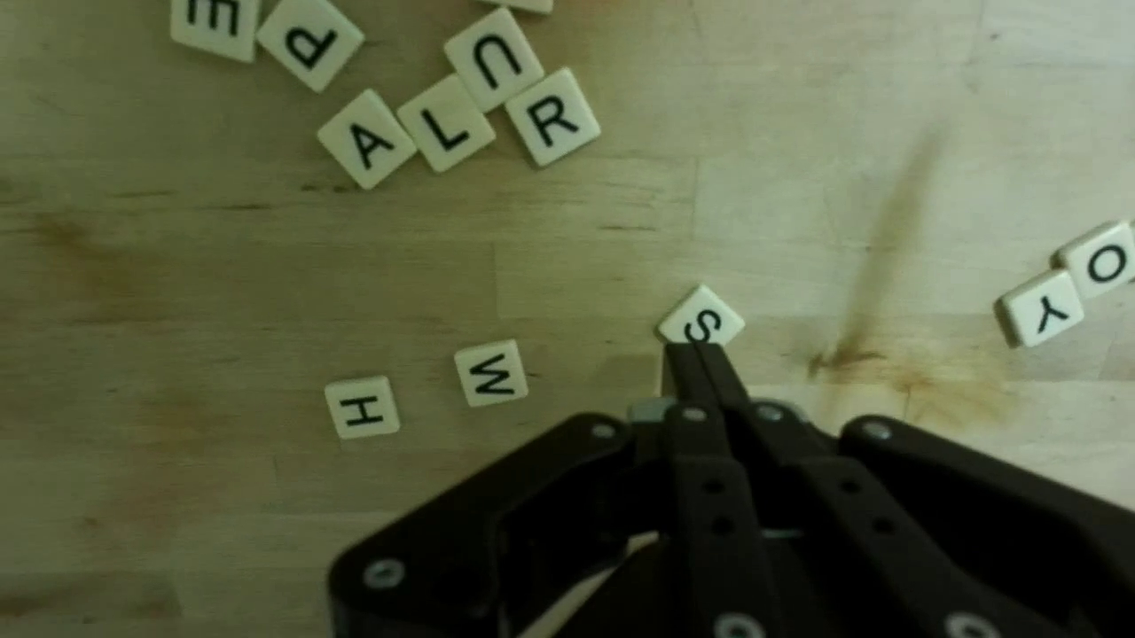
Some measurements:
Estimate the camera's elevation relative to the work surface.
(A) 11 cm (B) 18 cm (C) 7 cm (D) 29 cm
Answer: (B)
